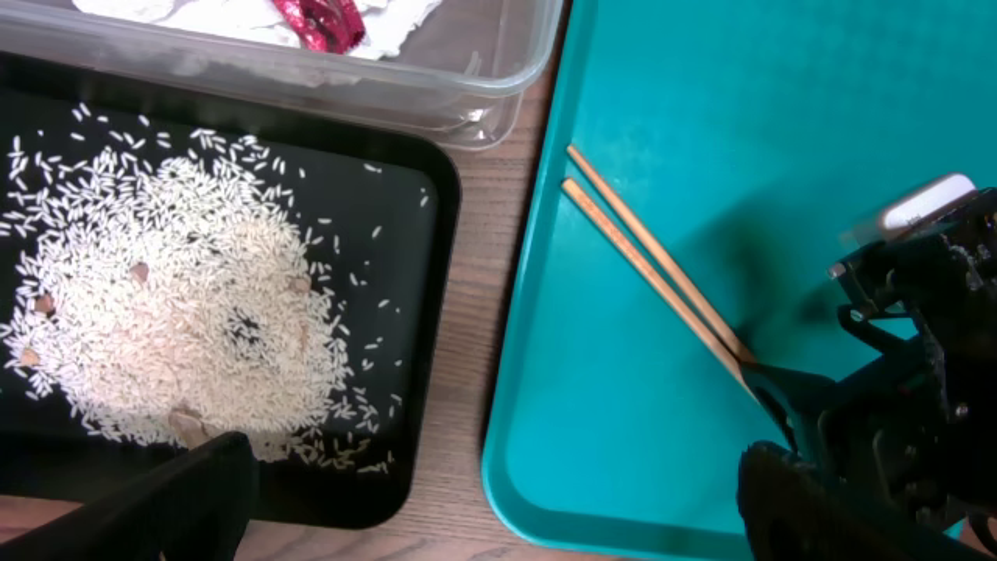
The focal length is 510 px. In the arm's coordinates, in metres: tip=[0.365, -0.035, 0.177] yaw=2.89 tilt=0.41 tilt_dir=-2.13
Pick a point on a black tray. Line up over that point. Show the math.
Black tray: at (64, 465)
Spot straight below the gripper: (454, 320)
Gap right in the image ~ -0.195 m
Gap up in the image ~ -0.070 m
Image right, in the arm's axes = (cos(yaw), sin(yaw)) = (cos(2.89), sin(2.89)) = (-0.969, 0.249)
Image up, in the arm's axes = (-sin(yaw), cos(yaw)) = (-0.249, -0.969)
Move = gap right * image right + gap up * image up = -0.195 * (-0.969, 0.249) + (-0.070) * (-0.249, -0.969) = (0.206, 0.019) m
Goal = tip + move = (0.365, -0.035) + (0.206, 0.019) = (0.571, -0.016) m
Length of the move = sqrt(0.206**2 + 0.019**2) = 0.207 m
Already lined up (within 0.02 m)? 0.207 >= 0.02, so no
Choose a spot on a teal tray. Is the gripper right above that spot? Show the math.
Teal tray: at (764, 114)
Spot straight below the gripper: (454, 320)
Gap right in the image ~ 0.175 m
Gap up in the image ~ 0.117 m
Image right, in the arm's axes = (cos(yaw), sin(yaw)) = (cos(2.89), sin(2.89)) = (-0.969, 0.249)
Image up, in the arm's axes = (-sin(yaw), cos(yaw)) = (-0.249, -0.969)
Move = gap right * image right + gap up * image up = 0.175 * (-0.969, 0.249) + 0.117 * (-0.249, -0.969) = (-0.199, -0.070) m
Goal = tip + move = (0.365, -0.035) + (-0.199, -0.070) = (0.166, -0.105) m
Length of the move = sqrt((-0.199)**2 + (-0.070)**2) = 0.211 m
Lined up (within 0.02 m)? 0.211 >= 0.02, so no
